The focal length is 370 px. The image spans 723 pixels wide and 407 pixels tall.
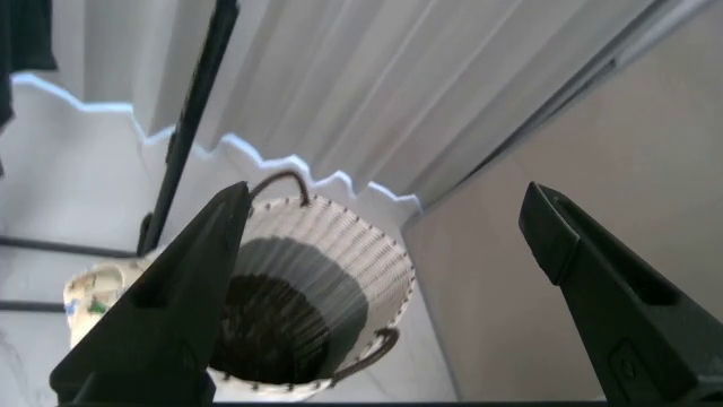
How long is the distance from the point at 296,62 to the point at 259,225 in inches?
23.73

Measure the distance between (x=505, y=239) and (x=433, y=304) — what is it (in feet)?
1.17

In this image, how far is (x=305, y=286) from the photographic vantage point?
900 millimetres

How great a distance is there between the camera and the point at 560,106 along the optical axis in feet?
4.20

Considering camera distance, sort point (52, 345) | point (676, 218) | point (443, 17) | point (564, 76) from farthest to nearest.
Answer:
point (564, 76) → point (443, 17) → point (676, 218) → point (52, 345)

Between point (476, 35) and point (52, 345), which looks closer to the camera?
point (52, 345)

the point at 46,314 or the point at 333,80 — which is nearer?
the point at 46,314

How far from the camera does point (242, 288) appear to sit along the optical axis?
2.899 feet

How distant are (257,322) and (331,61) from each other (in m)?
0.77

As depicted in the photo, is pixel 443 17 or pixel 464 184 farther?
pixel 464 184

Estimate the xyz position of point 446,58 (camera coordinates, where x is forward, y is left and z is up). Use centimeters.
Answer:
(112.6, -27.0, 45.0)

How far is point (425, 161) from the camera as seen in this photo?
1499 mm

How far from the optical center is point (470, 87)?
48.66 inches

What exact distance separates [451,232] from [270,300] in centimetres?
72.8

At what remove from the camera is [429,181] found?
161.5 cm

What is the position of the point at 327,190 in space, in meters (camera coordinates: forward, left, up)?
(1.444, 0.127, 0.053)

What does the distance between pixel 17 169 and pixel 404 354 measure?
3.819ft

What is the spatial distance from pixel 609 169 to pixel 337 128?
33.04 inches

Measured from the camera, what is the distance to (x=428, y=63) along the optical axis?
113.3 cm

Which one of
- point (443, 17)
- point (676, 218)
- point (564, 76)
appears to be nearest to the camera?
point (676, 218)

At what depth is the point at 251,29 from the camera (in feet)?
3.16

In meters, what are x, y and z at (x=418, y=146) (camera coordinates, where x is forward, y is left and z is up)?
(1.421, -0.229, 0.223)

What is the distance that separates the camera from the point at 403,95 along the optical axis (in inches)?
47.59
